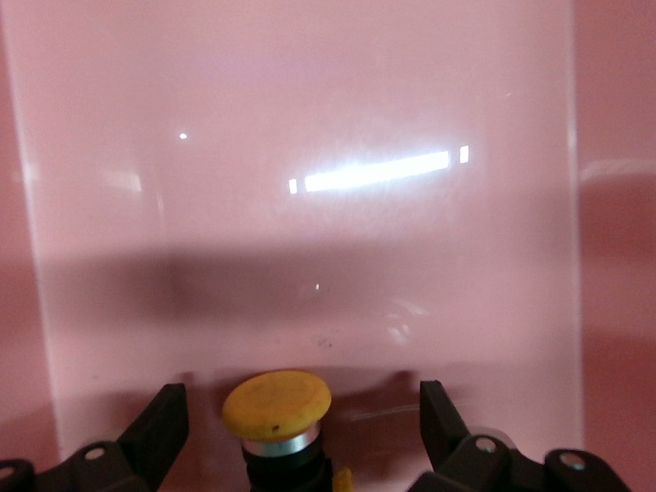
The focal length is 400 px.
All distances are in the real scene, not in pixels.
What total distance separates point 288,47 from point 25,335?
0.151 m

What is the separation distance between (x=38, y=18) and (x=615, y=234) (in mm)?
229

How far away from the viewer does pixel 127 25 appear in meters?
0.152

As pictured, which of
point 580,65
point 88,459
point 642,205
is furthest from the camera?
point 580,65

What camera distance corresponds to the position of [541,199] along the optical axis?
0.158m

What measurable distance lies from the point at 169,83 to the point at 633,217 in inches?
6.88

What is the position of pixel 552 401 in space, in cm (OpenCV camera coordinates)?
(9.3, 6.4, 16.4)

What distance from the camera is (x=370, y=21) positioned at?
153 millimetres

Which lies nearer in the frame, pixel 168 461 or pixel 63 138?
pixel 168 461

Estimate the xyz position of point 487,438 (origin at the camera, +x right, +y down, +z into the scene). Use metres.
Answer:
(0.044, 0.053, 0.110)

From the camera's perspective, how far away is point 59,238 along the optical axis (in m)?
0.157

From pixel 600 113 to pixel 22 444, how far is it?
24.6 centimetres

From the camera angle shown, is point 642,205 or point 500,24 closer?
point 642,205

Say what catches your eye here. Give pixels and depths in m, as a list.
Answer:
- button [278,407]: 0.137 m

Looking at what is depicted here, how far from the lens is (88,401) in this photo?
16.2cm

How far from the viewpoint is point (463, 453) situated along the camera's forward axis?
10.2 cm

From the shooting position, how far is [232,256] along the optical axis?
0.159 metres

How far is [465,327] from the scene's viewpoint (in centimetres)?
16.2
